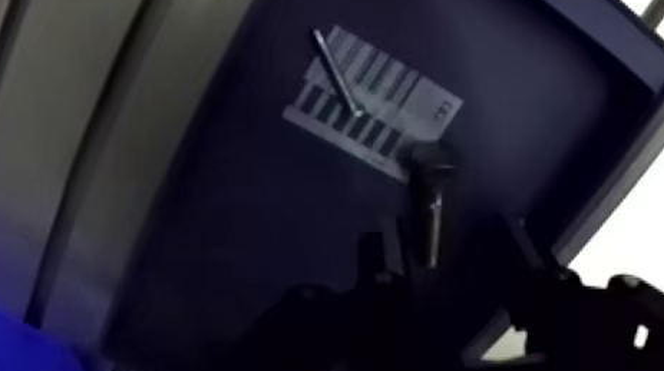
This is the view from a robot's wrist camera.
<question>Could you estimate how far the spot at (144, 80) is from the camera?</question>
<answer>Roughly 7.2 inches from the viewpoint.</answer>
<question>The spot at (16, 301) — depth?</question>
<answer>Depth: 8.9 inches.</answer>
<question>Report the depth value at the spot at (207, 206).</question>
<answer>7.8 inches, roughly.</answer>
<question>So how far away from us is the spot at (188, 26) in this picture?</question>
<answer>Somewhere near 6.8 inches.</answer>
